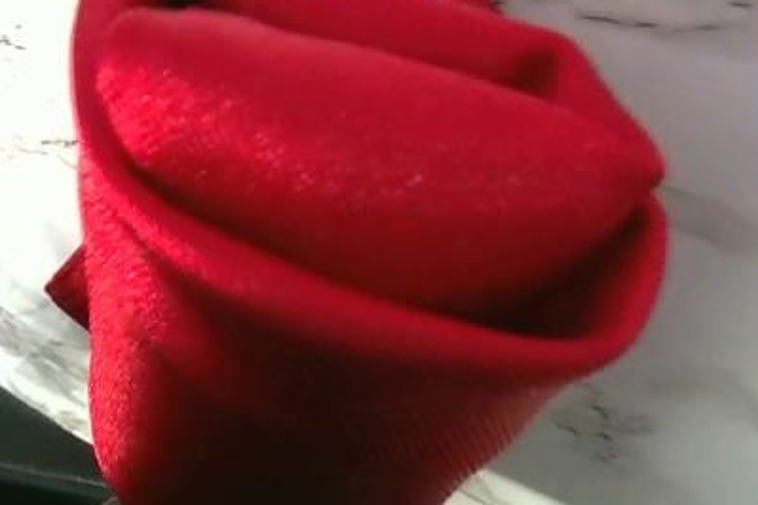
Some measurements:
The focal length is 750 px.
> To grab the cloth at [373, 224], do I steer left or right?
Pretty sure it's right.
